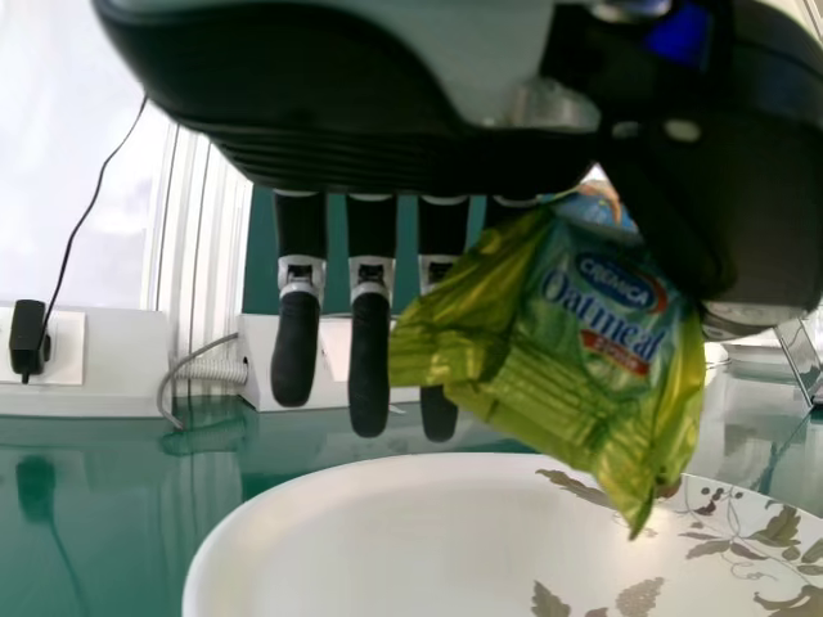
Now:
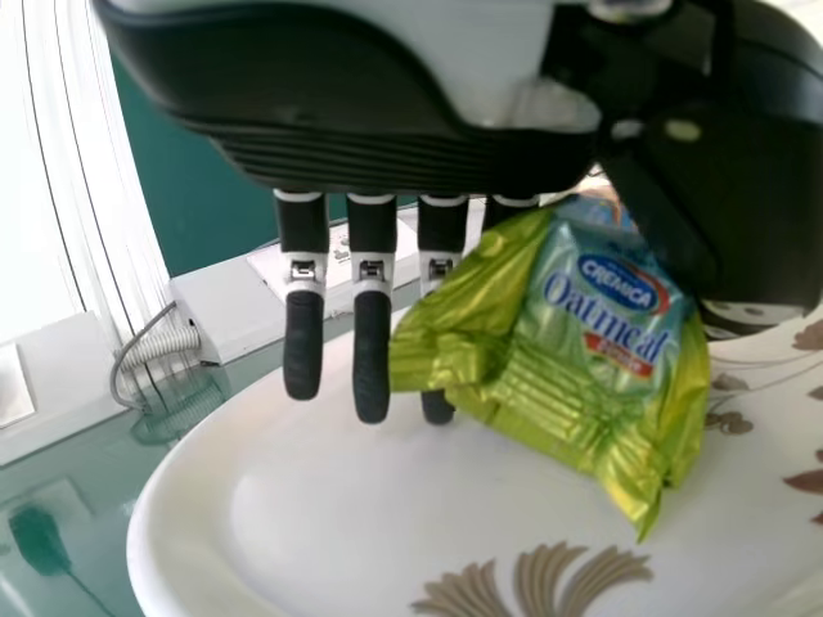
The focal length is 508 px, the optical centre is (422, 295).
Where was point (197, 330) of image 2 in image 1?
[247, 369]
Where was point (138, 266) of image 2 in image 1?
[217, 290]
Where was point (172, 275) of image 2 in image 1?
[245, 311]
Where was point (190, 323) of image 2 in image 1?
[244, 360]
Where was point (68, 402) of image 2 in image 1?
[114, 389]
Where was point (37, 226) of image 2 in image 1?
[144, 217]
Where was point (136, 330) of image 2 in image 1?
[195, 347]
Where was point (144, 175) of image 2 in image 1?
[254, 211]
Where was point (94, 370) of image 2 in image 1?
[147, 370]
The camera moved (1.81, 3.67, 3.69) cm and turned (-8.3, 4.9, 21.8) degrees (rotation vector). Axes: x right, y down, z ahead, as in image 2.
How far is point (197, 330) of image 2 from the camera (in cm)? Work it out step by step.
Match in image 1: (247, 369)
Lens distortion: too large to triangulate
Estimated depth: about 38.3 cm
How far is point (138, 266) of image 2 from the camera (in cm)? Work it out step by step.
Match in image 1: (217, 290)
Lens distortion: too large to triangulate
Estimated depth: about 40.3 cm
